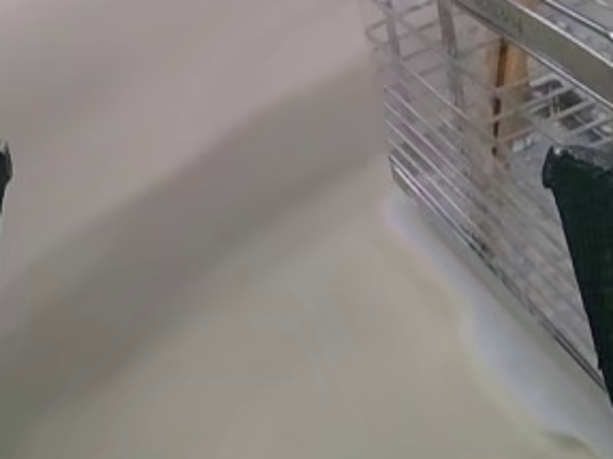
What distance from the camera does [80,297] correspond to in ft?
1.161

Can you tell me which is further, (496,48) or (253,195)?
(253,195)

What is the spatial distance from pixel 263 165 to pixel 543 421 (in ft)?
0.557

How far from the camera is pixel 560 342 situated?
29.0cm

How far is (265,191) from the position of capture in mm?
385

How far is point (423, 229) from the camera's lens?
0.350 metres

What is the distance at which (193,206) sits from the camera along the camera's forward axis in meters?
0.385

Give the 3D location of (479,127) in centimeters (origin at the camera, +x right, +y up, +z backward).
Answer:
(5.1, 3.1, -26.3)

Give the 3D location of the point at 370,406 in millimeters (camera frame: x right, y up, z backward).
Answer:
(20, -58, -297)

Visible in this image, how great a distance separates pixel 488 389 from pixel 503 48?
4.46 inches

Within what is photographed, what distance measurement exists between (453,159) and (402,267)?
0.055 m

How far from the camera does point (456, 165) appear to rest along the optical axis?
305 mm

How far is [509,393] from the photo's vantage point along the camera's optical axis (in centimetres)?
29.4

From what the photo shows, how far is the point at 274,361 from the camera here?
316mm

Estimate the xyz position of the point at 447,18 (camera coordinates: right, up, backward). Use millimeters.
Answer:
(39, 60, -242)

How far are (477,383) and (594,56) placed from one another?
0.459ft

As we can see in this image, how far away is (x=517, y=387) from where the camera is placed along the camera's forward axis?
0.965ft

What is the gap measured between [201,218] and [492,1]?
19.3cm

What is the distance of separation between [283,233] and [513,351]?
0.346ft
